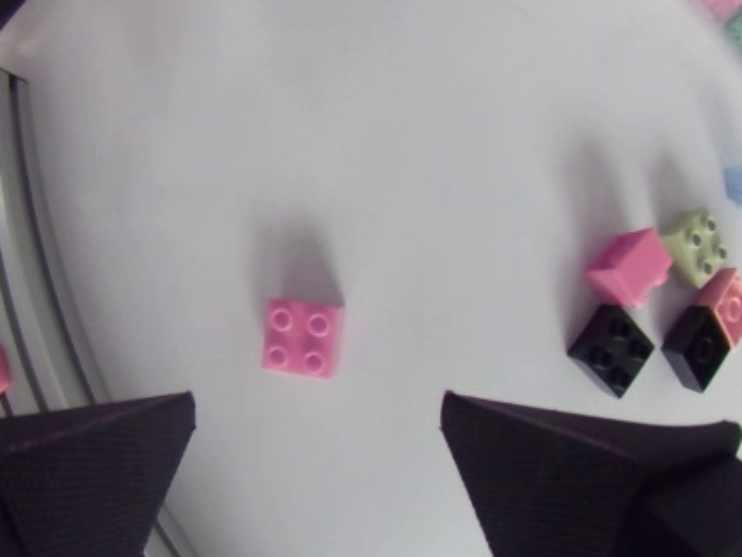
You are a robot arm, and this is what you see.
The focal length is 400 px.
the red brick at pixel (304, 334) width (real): 3.2 centimeters.
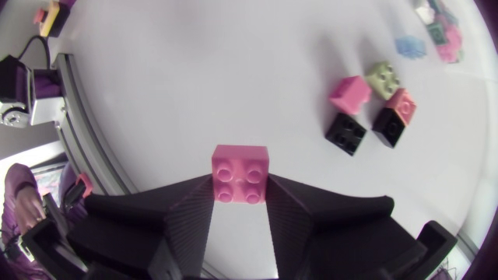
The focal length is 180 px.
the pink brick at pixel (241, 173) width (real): 3.1 centimeters.
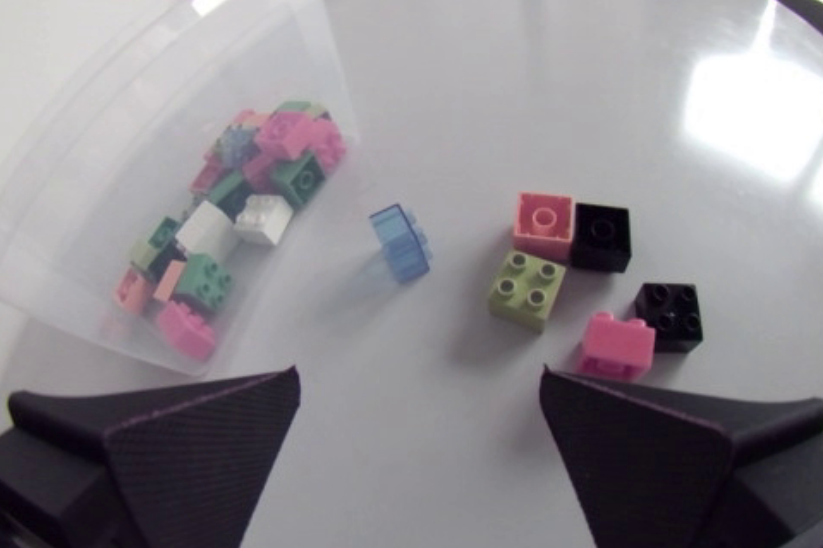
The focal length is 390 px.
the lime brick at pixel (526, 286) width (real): 3.1 centimeters.
